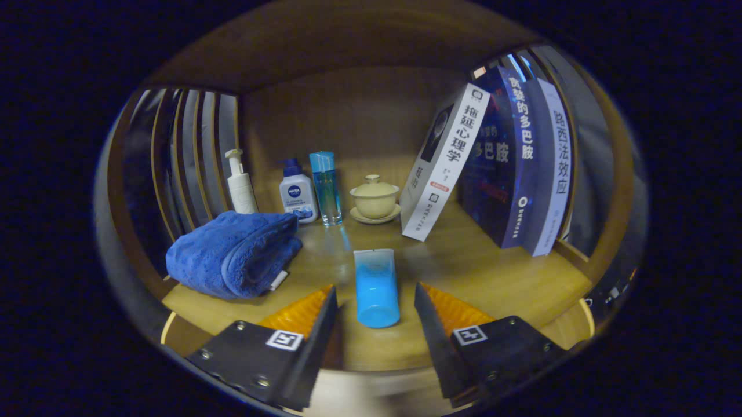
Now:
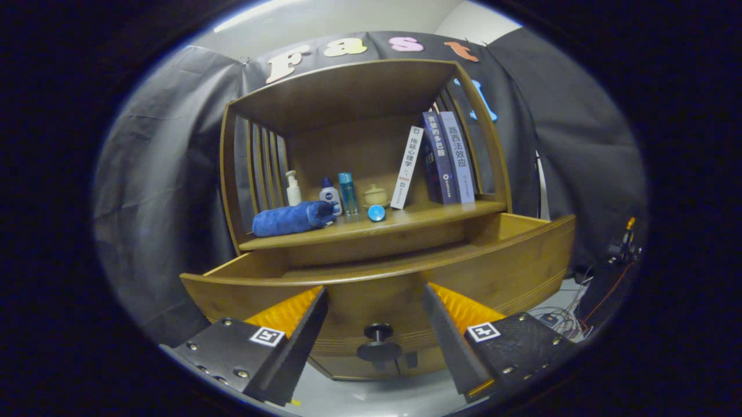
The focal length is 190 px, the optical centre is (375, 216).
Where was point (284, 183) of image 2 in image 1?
[225, 169]
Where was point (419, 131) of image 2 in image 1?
[483, 96]
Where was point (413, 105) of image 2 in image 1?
[457, 55]
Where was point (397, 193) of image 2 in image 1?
[420, 212]
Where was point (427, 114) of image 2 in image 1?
[507, 72]
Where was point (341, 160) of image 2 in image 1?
[322, 128]
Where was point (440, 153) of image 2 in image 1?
[526, 152]
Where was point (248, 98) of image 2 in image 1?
out of view
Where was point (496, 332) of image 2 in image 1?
on the gripper
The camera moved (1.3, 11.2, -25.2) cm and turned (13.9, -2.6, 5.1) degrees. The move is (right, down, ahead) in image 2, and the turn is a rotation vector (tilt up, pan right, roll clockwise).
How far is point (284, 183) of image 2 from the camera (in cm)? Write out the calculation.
Same point in image 1: (225, 169)
Lens distortion: too large to triangulate
Estimated depth ≈ 55.5 cm
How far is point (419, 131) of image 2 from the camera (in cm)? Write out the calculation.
Same point in image 1: (483, 96)
Lens distortion: too large to triangulate
Estimated depth ≈ 44.5 cm
